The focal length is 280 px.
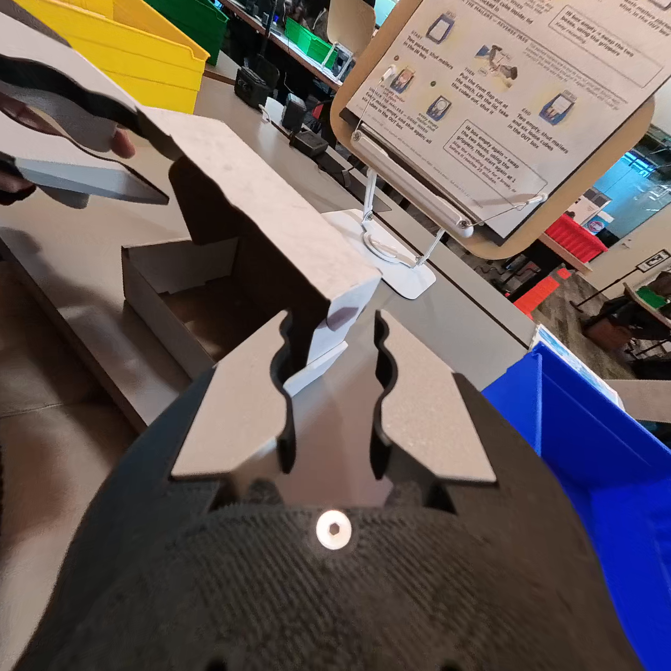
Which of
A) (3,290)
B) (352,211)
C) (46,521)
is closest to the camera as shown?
(46,521)

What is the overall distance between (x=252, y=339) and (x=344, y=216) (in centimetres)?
50.1

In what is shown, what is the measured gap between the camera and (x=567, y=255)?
1424mm

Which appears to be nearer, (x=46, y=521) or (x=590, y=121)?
(x=46, y=521)

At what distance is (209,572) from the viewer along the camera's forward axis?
0.147 ft

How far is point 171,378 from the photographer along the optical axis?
0.215 metres

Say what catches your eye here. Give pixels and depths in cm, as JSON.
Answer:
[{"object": "white stand", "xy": [400, 263], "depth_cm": 53.3}, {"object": "blue bin", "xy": [581, 454], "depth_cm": 35.4}, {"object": "yellow bin", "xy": [138, 62], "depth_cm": 37.1}, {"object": "green bin", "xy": [192, 21], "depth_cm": 66.2}]

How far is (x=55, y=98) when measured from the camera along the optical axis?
16.4 cm

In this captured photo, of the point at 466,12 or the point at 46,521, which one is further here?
the point at 466,12

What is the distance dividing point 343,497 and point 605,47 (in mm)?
542

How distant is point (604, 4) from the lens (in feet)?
1.031

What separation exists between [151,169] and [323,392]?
36.2 cm

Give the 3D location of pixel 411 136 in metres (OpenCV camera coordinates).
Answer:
(0.099, -0.262, 0.370)

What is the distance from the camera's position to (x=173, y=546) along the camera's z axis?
48 millimetres

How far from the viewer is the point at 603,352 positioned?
3.472 m

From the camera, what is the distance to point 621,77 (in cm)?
30.9

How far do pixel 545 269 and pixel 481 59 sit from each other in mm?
1719

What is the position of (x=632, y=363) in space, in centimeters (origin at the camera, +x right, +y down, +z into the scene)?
(387.7, 36.8, 368.1)
